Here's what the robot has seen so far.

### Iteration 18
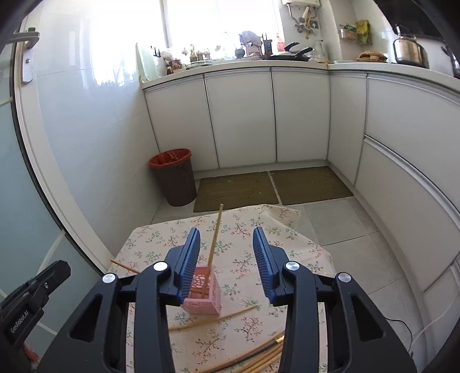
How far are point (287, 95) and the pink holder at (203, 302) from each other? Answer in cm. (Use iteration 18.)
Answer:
I'd say 111.4 centimetres.

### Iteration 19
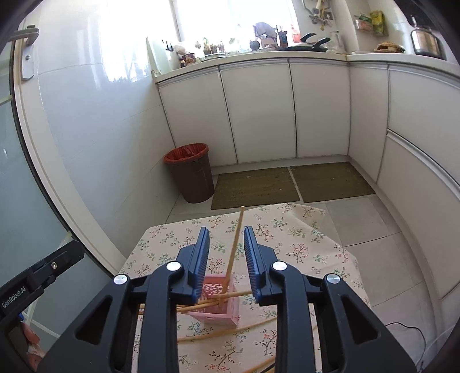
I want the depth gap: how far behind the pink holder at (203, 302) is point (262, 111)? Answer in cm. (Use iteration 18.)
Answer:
My estimate is 76.5 centimetres.

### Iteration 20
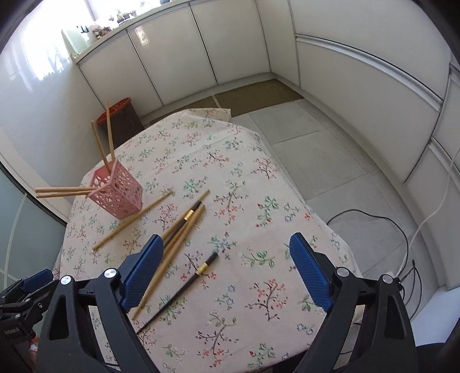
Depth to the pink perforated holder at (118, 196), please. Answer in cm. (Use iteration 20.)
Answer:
Roughly 28.4 centimetres.
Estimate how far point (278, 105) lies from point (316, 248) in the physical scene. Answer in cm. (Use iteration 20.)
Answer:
I get 89.7 centimetres.
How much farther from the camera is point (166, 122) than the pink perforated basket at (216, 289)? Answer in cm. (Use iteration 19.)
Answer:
Depth difference is 76.8 centimetres.
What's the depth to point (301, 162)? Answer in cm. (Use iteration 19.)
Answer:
It's about 115.0 centimetres away.
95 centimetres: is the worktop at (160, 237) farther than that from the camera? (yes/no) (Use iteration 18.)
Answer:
No
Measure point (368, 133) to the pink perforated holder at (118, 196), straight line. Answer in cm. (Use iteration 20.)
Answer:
Somewhere around 78.2 centimetres.
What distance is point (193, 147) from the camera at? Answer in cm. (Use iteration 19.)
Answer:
Roughly 108.2 centimetres.
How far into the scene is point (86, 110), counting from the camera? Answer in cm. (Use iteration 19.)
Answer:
43.8 centimetres.
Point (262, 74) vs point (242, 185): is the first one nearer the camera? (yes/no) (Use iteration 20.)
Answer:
No
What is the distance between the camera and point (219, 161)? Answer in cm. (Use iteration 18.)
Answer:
121.8 centimetres, roughly.
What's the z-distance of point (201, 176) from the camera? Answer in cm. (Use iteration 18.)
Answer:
Looks like 130.0 centimetres.
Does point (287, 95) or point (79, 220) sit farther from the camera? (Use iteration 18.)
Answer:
It's point (287, 95).
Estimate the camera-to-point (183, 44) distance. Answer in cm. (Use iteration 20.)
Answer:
Close to 79.0 centimetres.
